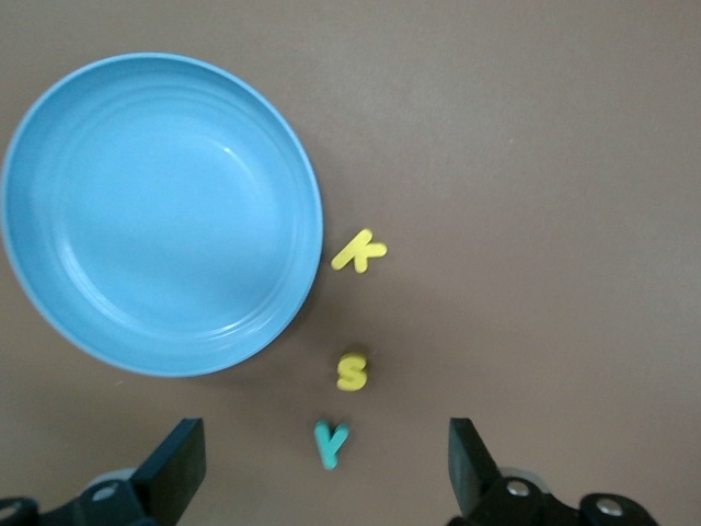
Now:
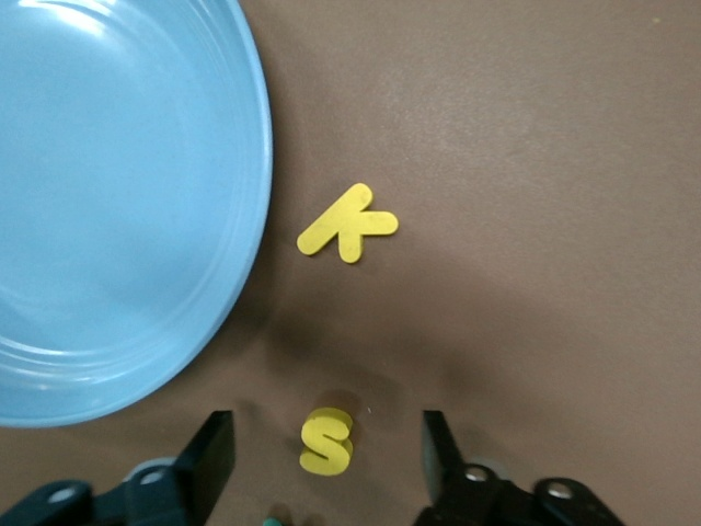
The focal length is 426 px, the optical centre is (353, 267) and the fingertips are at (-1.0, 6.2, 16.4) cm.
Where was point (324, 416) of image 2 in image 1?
[350, 357]
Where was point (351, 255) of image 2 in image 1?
[361, 269]
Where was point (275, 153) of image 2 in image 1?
[323, 214]
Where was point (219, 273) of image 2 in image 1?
[290, 281]
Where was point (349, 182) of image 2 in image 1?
[359, 228]
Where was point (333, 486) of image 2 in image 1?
[357, 397]
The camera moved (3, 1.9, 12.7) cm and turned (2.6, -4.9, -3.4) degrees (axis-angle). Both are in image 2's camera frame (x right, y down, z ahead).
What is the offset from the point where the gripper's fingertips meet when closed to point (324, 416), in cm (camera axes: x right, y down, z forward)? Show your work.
Match in image 1: (350, 357)
Lens distortion: small
Corrected for the turn = (350, 357) rotated by (-2.6, 4.9, 3.4) degrees = (381, 378)
Shift in x = 381 - 324 = 57 px
Pixels from centre = 381 - 353 = 28 px
Depth = (focal length * move right - pixels from centre * move ahead) / shift = (426 * 3 - 28 * 12.7) / 57 = (1278 - 355.6) / 57 = 922.4 / 57 = 16.2 cm
Right of the camera = (x - centre x) * depth / focal length = (324 - 353) * 16.2 / 426 = -1.1 cm
Down from the camera = (y - centre y) * depth / focal length = (416 - 267) * 16.2 / 426 = 5.7 cm
Offset = (right, down, depth) - fingertips = (-1.1, 5.7, 16.2) - (-1.0, 6.2, 16.4) = (-0.1, -0.5, -0.2) cm
Between the fingers? yes
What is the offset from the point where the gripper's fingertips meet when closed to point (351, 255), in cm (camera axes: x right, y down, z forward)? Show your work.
Match in image 1: (361, 269)
Lens distortion: small
Corrected for the turn = (361, 269) rotated by (-2.6, 4.9, 3.4) degrees = (397, 290)
Shift in x = 397 - 351 = 46 px
Pixels from centre = 397 - 353 = 44 px
Depth = (focal length * move right - pixels from centre * move ahead) / shift = (426 * 3 - 44 * 12.7) / 46 = (1278 - 558.8) / 46 = 719.2 / 46 = 15.6 cm
Right of the camera = (x - centre x) * depth / focal length = (351 - 353) * 15.6 / 426 = -0.1 cm
Down from the camera = (y - centre y) * depth / focal length = (255 - 267) * 15.6 / 426 = -0.4 cm
Offset = (right, down, depth) - fingertips = (-0.1, -0.4, 15.6) - (-1.0, 6.2, 16.4) = (0.9, -6.6, -0.8) cm
Between the fingers? no
